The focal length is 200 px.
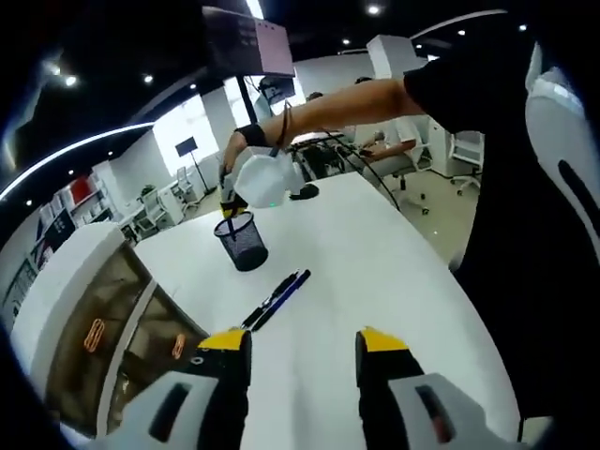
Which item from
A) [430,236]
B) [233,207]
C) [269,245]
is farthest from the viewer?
[430,236]

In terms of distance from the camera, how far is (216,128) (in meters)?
3.85

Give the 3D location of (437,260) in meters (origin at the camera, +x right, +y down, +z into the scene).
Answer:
(0.229, 0.037, 0.283)

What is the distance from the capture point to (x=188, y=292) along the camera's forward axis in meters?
0.39

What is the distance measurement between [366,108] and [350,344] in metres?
0.35

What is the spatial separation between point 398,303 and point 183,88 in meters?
5.11

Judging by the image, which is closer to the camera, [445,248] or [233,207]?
[233,207]

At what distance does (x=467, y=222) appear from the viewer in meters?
1.35

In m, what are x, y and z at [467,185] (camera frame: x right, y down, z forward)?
(2.071, -0.681, 1.809)

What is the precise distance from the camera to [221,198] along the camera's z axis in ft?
1.01

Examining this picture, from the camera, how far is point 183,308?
34.6cm

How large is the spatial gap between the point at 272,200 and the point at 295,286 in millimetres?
148

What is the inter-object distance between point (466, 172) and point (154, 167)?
6623 mm

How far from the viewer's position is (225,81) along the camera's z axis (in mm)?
3220

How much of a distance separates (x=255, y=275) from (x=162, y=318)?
21.5 cm

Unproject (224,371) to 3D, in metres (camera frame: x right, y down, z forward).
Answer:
(-0.035, 0.058, 0.067)

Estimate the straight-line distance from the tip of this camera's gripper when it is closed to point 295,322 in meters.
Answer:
0.16

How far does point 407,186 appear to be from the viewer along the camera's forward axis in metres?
2.18

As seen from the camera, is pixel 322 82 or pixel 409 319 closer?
pixel 409 319

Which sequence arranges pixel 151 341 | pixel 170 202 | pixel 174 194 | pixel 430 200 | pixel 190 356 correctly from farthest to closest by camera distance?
pixel 174 194, pixel 170 202, pixel 430 200, pixel 190 356, pixel 151 341

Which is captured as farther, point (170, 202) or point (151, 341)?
point (170, 202)

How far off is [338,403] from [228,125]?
5.01 m

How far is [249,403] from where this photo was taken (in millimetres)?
176

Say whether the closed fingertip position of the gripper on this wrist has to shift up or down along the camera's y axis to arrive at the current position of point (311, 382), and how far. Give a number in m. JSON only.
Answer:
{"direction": "down", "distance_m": 0.121}

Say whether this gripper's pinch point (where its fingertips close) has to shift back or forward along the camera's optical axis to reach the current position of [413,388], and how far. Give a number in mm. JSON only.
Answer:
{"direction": "back", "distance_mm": 77}

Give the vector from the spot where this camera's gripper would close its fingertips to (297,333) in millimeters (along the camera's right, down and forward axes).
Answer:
(-7, 82, 131)

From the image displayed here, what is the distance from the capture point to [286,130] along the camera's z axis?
281mm
